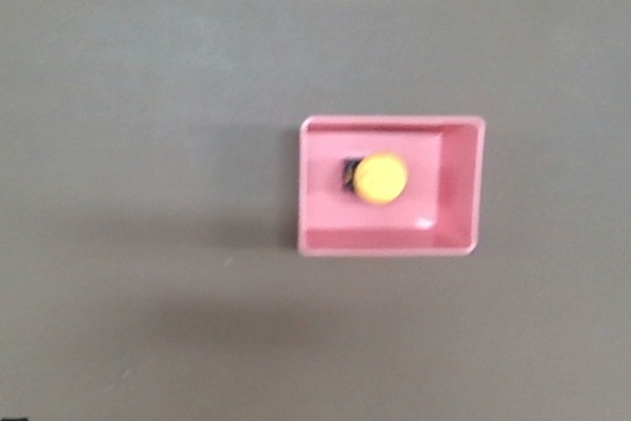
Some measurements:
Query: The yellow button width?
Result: about 4.1 cm
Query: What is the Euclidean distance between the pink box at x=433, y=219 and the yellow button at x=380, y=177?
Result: about 11.8 cm
